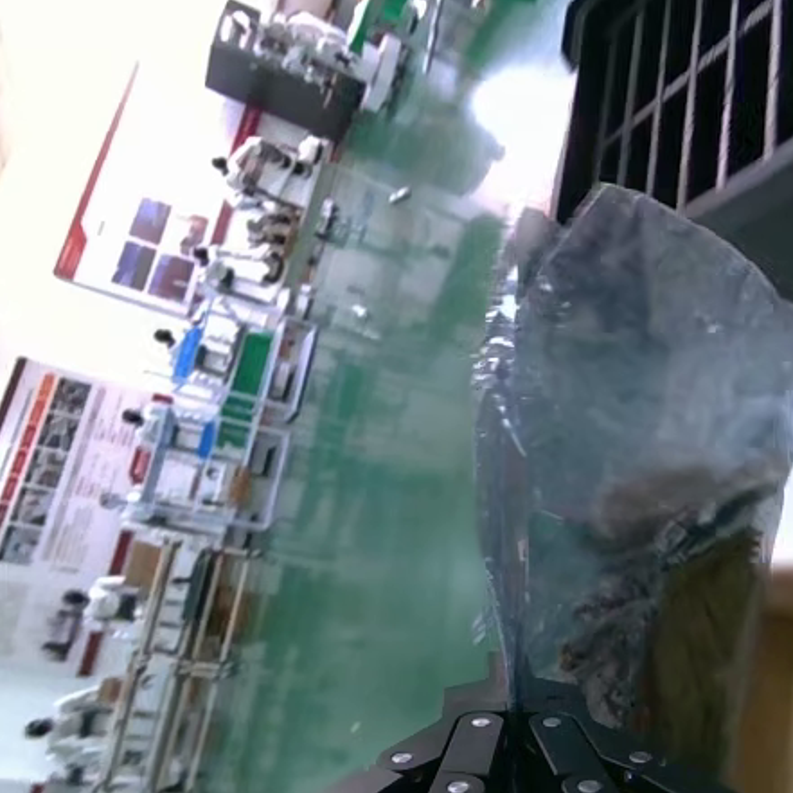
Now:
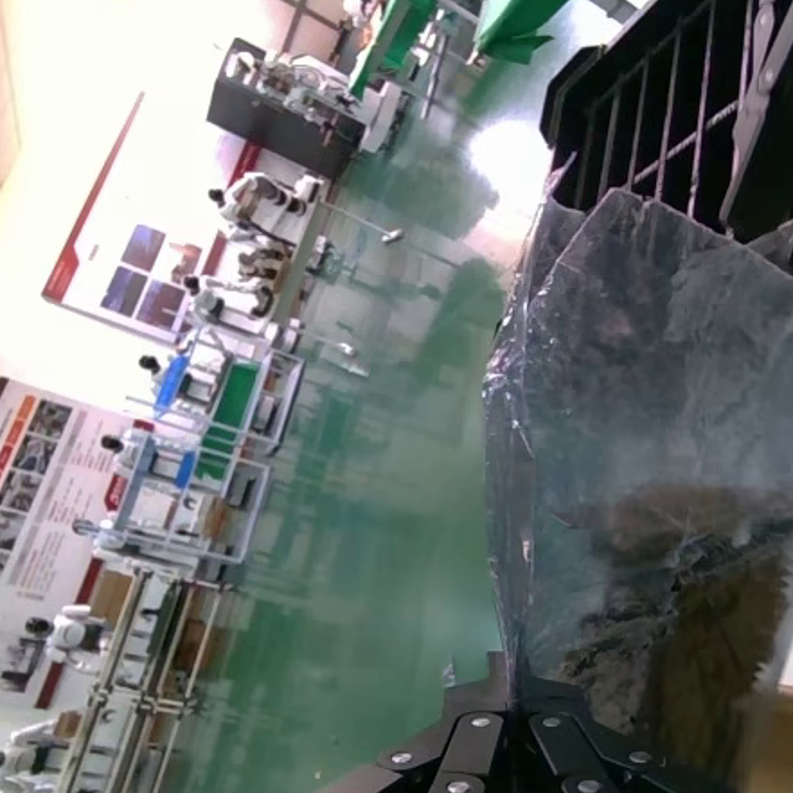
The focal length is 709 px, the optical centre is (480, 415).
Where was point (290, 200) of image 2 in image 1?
[295, 163]
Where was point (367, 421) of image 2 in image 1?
[384, 384]
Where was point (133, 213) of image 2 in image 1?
[137, 186]
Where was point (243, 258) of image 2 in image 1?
[251, 224]
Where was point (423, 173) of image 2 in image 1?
[427, 129]
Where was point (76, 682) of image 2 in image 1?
[115, 650]
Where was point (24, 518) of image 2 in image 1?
[53, 495]
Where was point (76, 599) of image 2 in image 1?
[109, 571]
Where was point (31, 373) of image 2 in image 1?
[48, 352]
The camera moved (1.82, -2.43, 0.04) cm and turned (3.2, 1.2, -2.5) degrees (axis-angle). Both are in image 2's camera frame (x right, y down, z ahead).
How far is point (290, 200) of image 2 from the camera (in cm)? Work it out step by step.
Same point in image 1: (295, 163)
Lens distortion: small
Without the rotation = (295, 163) rotated by (-3.2, -1.2, 2.5) degrees = (293, 198)
Parallax in x = 293 - 290 = 3 px, too small to triangulate
Depth ≈ 445.2 cm
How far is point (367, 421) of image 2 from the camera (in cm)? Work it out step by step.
Same point in image 1: (384, 384)
Lens distortion: small
Without the rotation = (384, 384) rotated by (-3.2, -1.2, 2.5) degrees = (370, 419)
Parallax in x = 370 - 367 = 3 px, too small to triangulate
Depth ≈ 438.7 cm
